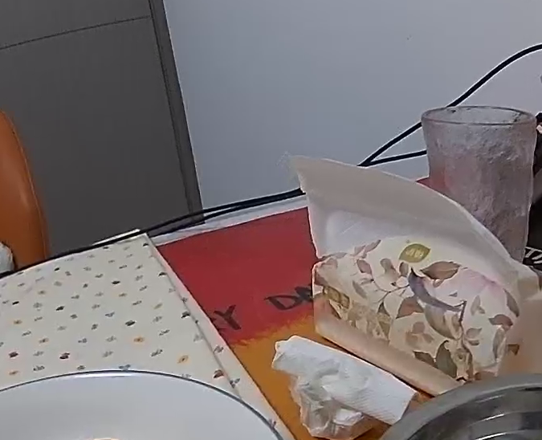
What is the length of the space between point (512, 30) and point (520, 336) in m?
0.550

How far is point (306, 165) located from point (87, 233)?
1590 mm

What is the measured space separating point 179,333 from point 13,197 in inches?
21.10

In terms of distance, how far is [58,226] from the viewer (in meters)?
1.752

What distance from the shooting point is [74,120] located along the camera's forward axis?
5.629 feet

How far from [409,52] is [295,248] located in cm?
49.2

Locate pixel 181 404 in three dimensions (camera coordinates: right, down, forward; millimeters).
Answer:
(-40, 83, 260)

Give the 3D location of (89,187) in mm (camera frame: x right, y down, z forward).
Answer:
(-546, -110, 1776)

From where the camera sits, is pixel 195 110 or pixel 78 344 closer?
pixel 78 344

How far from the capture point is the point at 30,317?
0.452m

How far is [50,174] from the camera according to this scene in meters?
1.713

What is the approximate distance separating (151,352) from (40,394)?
105mm

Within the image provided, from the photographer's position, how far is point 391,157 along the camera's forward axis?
981mm

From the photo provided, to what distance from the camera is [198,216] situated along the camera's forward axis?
0.606m

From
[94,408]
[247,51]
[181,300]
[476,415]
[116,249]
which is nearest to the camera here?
[476,415]

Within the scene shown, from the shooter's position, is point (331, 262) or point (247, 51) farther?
point (247, 51)

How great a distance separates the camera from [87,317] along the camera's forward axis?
1.450 feet

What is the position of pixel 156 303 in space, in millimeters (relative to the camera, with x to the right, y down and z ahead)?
(-87, 62, 447)

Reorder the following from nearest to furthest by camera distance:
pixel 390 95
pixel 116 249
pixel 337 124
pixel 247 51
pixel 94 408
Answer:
pixel 94 408
pixel 116 249
pixel 390 95
pixel 337 124
pixel 247 51

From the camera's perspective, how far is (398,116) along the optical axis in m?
0.953

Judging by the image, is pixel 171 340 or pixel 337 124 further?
pixel 337 124

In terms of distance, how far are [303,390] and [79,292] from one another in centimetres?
28.8

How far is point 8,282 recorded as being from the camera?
1.787ft
